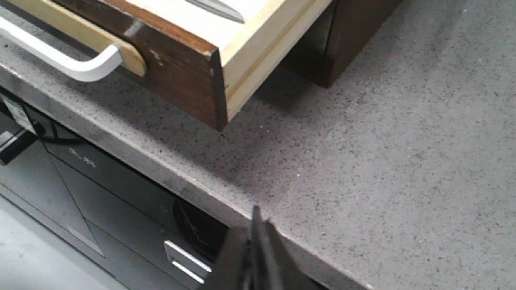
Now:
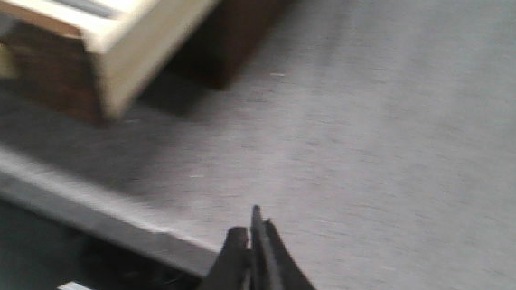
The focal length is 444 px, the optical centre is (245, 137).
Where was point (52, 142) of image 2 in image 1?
[169, 124]
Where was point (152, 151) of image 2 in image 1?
[258, 145]
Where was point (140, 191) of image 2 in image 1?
[244, 184]
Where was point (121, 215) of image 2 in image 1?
[225, 204]
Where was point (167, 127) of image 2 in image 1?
[274, 122]
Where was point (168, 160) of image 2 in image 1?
[272, 156]
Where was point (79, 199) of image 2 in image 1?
[189, 183]
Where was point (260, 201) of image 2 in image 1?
[359, 212]
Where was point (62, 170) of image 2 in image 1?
[176, 153]
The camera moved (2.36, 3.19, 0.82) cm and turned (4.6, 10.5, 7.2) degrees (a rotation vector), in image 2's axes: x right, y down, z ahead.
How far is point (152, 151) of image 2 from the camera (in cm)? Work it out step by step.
Same point in image 1: (258, 145)
Lens distortion: small
Corrected for the turn = (258, 145) rotated by (-4.6, -10.5, -7.2) degrees = (179, 185)
Shift in y = 185 − 151 = 34 px
Pixels from centre = 185 − 137 = 48 px
Depth = (focal length × move down − pixels from centre × move ahead) / shift = (444 × 3.19 − 48 × 0.82) / 34 = (1416.36 − 39.36) / 34 = 1377 / 34 = 40.5 cm
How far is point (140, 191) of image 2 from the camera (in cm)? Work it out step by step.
Same point in image 1: (244, 184)
Lens distortion: small
Corrected for the turn = (244, 184) rotated by (-4.6, -10.5, -7.2) degrees = (170, 226)
Shift in y = 226 − 191 = 35 px
Pixels from centre = 226 − 137 = 89 px
Depth = (focal length × move down − pixels from centre × move ahead) / shift = (444 × 3.19 − 89 × 0.82) / 35 = (1416.36 − 72.98) / 35 = 1343.38 / 35 = 38.4 cm
